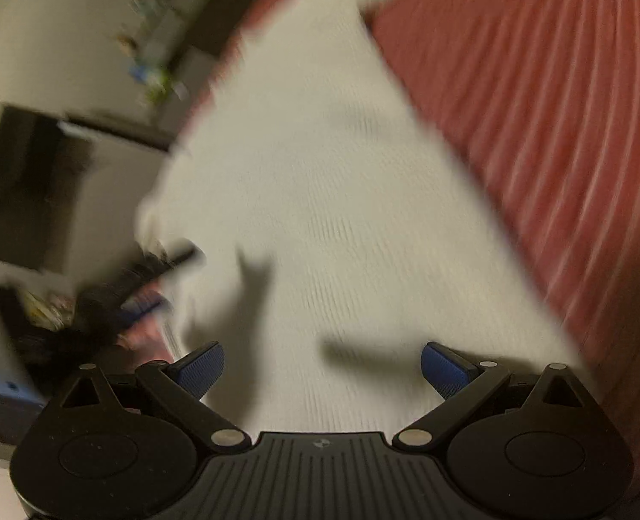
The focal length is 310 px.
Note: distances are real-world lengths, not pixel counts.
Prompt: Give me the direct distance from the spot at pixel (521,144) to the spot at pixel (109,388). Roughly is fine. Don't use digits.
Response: one hundred sixty-five millimetres

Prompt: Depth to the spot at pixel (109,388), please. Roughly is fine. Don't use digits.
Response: sixty-five millimetres

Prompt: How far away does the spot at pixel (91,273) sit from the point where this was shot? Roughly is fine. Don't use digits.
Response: one thousand seven hundred thirty-three millimetres

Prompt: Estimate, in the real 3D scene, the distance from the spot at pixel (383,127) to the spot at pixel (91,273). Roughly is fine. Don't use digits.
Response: two thousand two hundred thirteen millimetres

